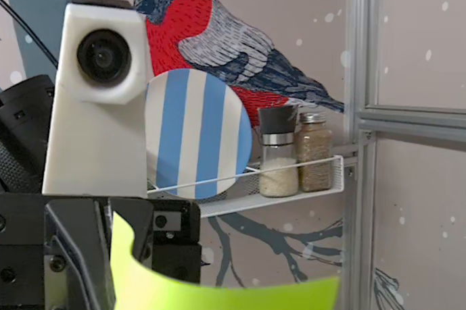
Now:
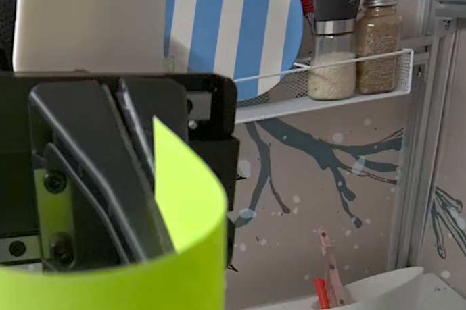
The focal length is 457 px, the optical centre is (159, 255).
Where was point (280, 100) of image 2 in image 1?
[236, 197]
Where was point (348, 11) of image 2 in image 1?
[288, 127]
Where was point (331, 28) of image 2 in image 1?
[274, 139]
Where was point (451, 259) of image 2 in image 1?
out of view
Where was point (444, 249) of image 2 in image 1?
out of view
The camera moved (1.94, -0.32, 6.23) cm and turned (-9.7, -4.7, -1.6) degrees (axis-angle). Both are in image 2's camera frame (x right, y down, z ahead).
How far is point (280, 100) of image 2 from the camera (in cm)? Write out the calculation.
Same point in image 1: (236, 197)
Lens distortion: small, but non-square pixels can throw off triangulation
Estimated depth: about 64.6 cm
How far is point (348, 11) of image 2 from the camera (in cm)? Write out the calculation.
Same point in image 1: (288, 127)
Lens distortion: small, but non-square pixels can throw off triangulation
Estimated depth: about 57.7 cm
